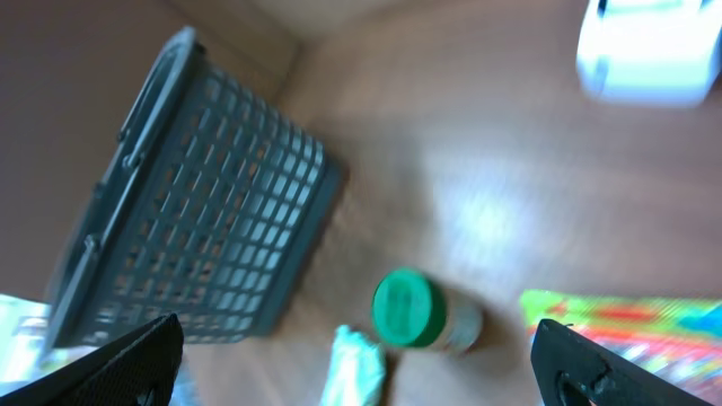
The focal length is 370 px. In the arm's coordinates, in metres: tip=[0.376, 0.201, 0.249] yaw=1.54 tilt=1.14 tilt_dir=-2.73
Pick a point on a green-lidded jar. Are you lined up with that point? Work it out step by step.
Green-lidded jar: pixel (426, 317)
Where the gripper would land, going straight down: (607, 386)
Gap right in the picture ≈ -0.094 m
Gap up in the picture ≈ 0.049 m
Picture right, in the arm's axes = (cos(yaw), sin(yaw)) = (cos(1.54), sin(1.54)) = (0.031, 1.000)
Picture up, in the arm's axes = (-sin(yaw), cos(yaw)) = (-1.000, 0.031)
Move = gap right * picture right + gap up * picture up = -0.094 * (0.031, 1.000) + 0.049 * (-1.000, 0.031) = (-0.052, -0.092) m
New position = tip + move = (0.376, 0.201) + (-0.052, -0.092) = (0.324, 0.109) m
Distance to move = sqrt((-0.052)^2 + (-0.092)^2) = 0.106 m
Lined up (within 0.02 m)? 0.106 >= 0.02, so no
